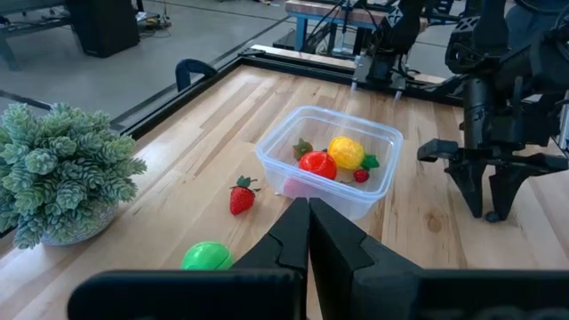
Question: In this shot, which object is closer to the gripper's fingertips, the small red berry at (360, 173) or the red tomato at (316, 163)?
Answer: The red tomato.

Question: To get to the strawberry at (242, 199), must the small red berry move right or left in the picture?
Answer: Left.

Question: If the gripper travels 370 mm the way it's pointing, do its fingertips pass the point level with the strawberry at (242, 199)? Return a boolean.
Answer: True

